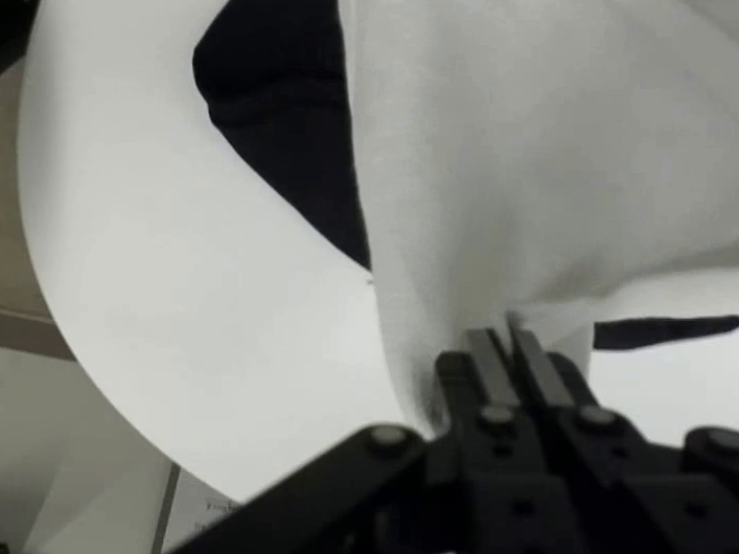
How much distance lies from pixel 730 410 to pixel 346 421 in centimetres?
31.0

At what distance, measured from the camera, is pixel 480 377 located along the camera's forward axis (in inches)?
5.83

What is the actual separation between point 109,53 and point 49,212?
0.139 meters

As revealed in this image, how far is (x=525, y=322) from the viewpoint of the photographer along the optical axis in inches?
6.81

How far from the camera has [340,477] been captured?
0.110 meters

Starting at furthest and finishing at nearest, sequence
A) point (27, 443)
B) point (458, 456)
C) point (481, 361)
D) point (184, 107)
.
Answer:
1. point (27, 443)
2. point (184, 107)
3. point (481, 361)
4. point (458, 456)

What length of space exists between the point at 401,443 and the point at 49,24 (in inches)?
15.00

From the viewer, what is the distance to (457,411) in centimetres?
14.2

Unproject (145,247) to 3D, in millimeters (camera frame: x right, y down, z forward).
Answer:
(-155, -20, 529)

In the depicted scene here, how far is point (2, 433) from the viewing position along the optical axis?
1.615 m

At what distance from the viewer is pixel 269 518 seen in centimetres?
10.1

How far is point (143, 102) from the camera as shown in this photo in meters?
0.446

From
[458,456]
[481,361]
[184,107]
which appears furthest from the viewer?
[184,107]

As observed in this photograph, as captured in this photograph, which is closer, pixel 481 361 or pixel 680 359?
pixel 481 361

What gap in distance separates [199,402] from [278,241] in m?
0.215

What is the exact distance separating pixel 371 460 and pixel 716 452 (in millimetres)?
54

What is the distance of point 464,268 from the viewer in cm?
17.9

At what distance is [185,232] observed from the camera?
0.517m

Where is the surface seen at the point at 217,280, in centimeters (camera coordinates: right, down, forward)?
(-10.9, 0.3, 54.9)

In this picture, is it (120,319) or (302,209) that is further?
(120,319)

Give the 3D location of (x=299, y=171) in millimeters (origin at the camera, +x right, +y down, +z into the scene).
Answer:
(-40, -59, 434)

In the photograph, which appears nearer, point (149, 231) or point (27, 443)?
point (149, 231)

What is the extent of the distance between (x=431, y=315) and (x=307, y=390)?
478mm
